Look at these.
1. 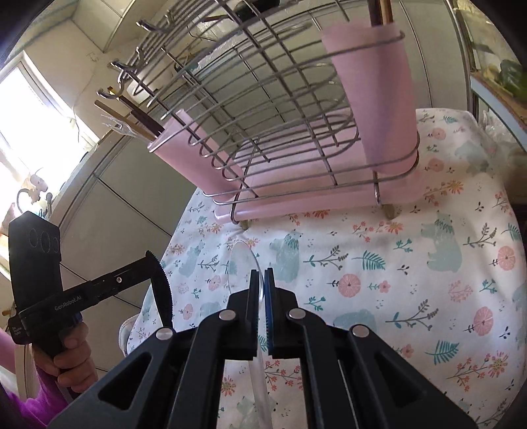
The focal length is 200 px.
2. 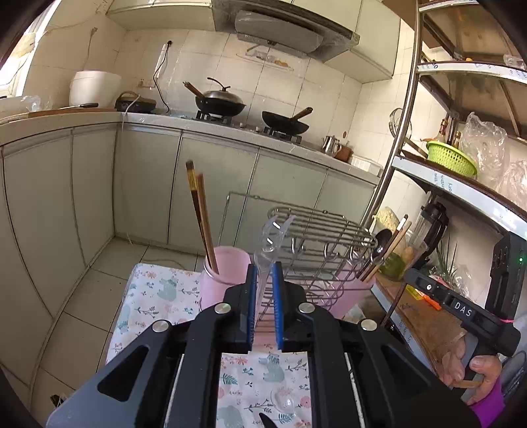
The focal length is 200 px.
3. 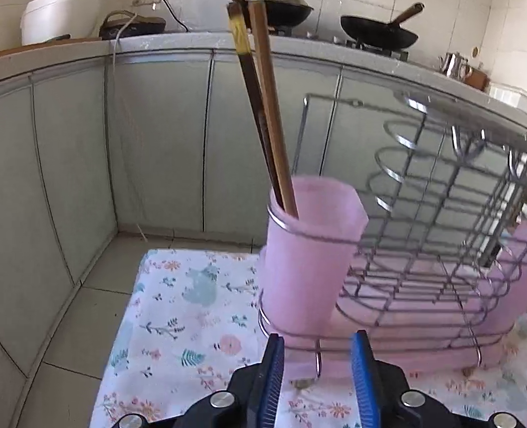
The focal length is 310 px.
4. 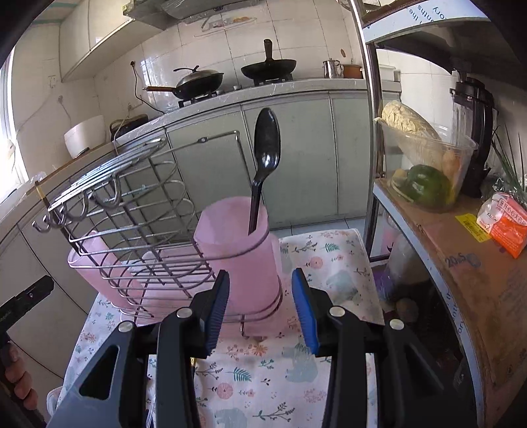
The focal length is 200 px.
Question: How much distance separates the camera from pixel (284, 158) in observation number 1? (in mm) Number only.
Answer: 252

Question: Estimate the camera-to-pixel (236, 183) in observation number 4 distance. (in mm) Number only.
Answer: 1004

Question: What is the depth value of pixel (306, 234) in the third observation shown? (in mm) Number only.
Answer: 168

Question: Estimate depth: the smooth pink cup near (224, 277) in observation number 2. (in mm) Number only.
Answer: 224

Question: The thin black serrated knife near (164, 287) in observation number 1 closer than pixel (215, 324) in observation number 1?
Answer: no

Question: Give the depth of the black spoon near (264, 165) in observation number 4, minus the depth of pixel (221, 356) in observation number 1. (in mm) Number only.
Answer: 86

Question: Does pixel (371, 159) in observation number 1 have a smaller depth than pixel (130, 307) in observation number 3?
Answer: yes

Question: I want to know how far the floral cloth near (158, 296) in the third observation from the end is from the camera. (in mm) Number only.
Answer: 324

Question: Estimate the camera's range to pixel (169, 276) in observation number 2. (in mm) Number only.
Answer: 379

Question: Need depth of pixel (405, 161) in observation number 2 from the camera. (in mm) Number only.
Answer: 525

